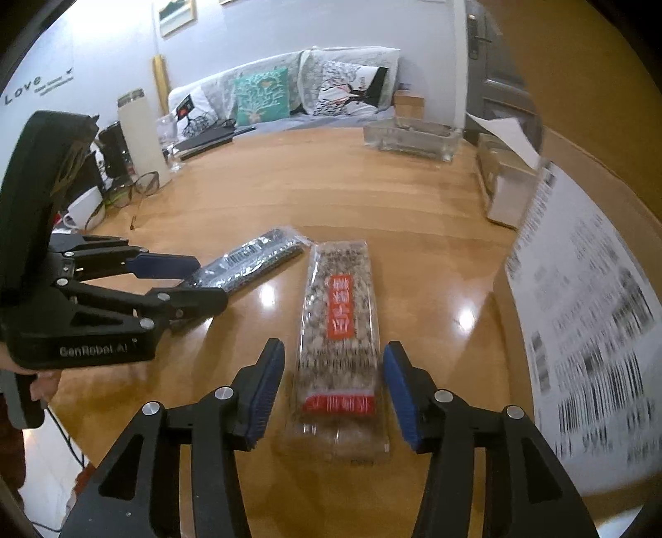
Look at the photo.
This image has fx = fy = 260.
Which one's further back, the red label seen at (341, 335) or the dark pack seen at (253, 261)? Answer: dark pack
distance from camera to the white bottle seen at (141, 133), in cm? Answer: 30.5
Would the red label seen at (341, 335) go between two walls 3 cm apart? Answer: yep
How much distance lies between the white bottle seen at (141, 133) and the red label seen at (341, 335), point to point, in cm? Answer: 49.2
